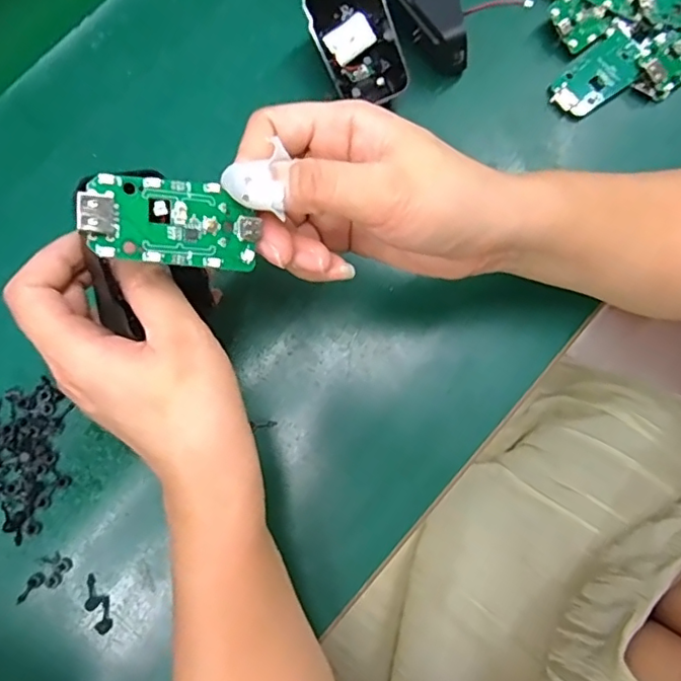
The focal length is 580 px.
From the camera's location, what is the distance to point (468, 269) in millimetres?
259

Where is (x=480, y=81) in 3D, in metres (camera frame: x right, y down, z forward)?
(0.088, -0.162, 0.362)

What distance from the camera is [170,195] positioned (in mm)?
210

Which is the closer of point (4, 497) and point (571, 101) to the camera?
point (4, 497)

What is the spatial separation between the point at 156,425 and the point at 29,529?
14.5cm

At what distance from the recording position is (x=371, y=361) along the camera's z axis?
32.9 centimetres

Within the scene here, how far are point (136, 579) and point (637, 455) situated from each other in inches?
11.80

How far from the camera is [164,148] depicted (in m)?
0.340

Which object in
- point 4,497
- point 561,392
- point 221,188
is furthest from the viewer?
point 561,392

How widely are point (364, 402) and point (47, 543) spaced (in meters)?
0.184

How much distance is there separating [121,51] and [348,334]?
22.3 centimetres

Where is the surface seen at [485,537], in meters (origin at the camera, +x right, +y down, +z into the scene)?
(0.093, 0.126, 0.369)

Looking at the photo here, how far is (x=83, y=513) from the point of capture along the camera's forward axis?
1.007 feet

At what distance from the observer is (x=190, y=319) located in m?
0.228

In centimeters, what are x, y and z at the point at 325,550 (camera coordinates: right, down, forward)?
(-0.8, 11.3, 31.2)

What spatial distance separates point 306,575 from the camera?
0.304m

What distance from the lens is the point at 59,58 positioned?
34.8 centimetres

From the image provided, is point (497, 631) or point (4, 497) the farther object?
point (497, 631)

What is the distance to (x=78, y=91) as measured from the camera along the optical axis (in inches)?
13.66

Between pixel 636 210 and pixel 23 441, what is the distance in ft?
1.086

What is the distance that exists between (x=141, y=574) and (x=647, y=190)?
1.050 ft

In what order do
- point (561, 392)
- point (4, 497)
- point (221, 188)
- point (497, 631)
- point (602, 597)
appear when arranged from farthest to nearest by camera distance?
1. point (561, 392)
2. point (497, 631)
3. point (4, 497)
4. point (602, 597)
5. point (221, 188)

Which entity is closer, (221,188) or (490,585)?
(221,188)
